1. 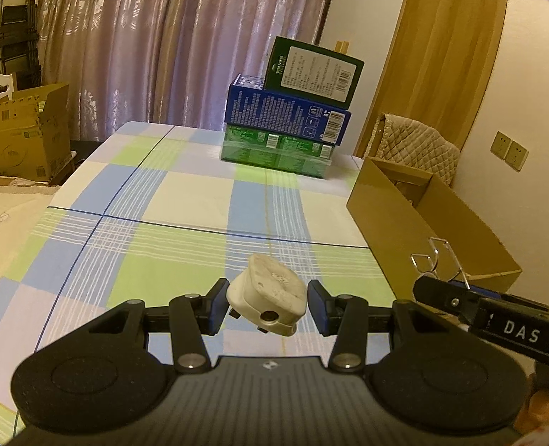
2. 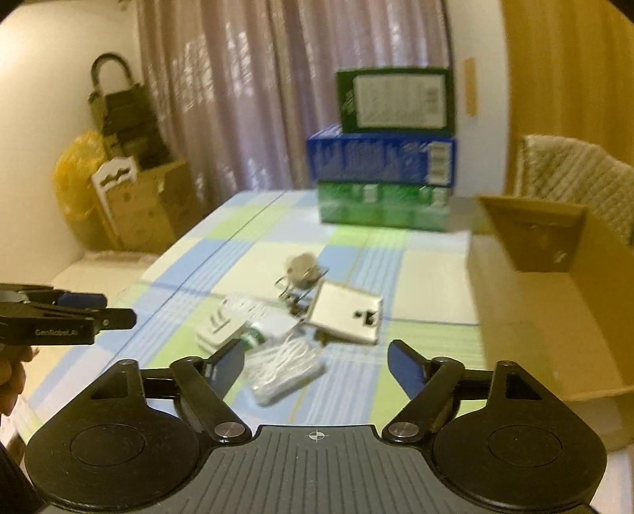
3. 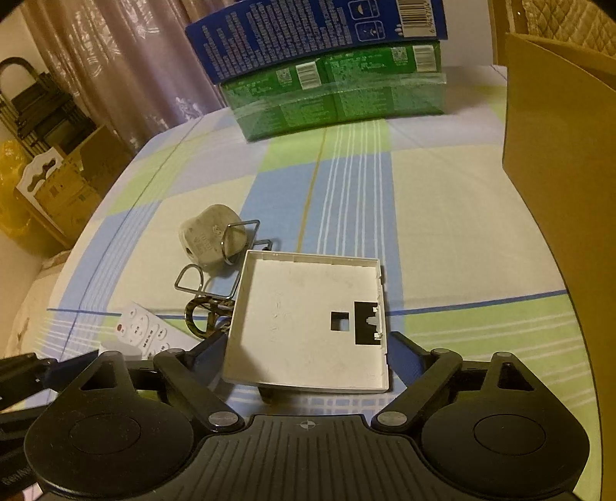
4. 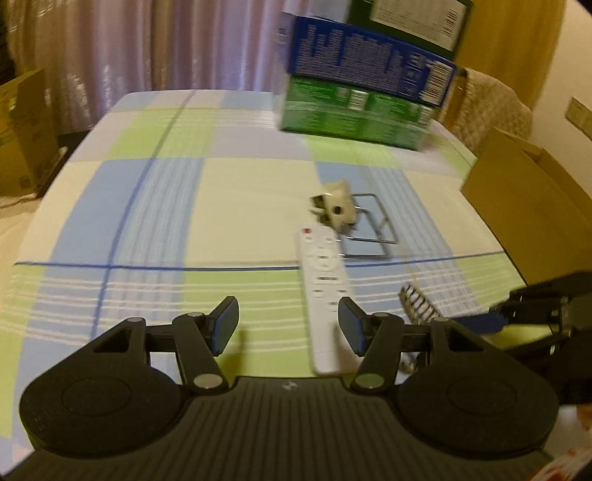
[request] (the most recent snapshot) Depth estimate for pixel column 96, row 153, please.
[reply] 0.310 meters
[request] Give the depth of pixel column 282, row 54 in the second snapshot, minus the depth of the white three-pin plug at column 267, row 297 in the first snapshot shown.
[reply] 1.063 meters
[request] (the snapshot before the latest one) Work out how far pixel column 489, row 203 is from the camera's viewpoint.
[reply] 0.193 meters
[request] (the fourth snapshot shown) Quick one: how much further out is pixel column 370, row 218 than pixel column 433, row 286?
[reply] 0.056 meters
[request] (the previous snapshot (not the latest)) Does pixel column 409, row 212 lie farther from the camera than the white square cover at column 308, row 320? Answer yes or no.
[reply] Yes
